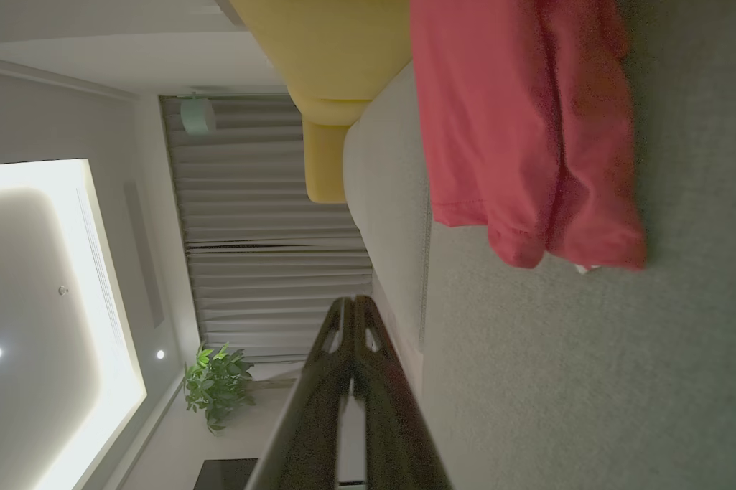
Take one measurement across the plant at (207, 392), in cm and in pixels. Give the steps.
Actual span ~ 73.0 cm
Edge pixels: (187, 409), (246, 362)
Span in pixels = sqrt((246 - 187)**2 + (409 - 362)**2) = 75 px
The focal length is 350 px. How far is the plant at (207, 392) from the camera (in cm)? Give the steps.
Depth = focal length * actual span / span in pixels = 350 * 73.0 / 75 = 340.7 cm
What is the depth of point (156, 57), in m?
1.883
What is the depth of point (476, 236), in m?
0.259
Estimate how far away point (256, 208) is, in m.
3.644
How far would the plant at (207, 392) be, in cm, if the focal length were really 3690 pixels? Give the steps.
Depth = focal length * actual span / span in pixels = 3690 * 73.0 / 75 = 3591.6 cm
